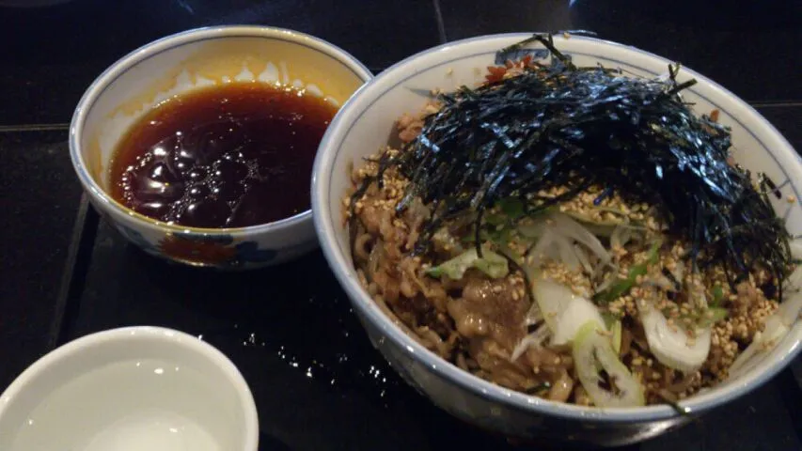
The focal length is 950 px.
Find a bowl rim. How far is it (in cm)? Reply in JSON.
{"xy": [165, 47], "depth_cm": 42.6}
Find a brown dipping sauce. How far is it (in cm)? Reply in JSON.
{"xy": [222, 155], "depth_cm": 40.3}
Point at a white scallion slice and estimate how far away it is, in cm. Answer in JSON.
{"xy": [604, 370], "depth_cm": 30.6}
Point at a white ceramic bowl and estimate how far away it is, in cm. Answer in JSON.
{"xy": [188, 74], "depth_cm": 44.2}
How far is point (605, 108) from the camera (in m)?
0.321
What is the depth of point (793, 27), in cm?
54.7
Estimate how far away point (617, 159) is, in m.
0.322
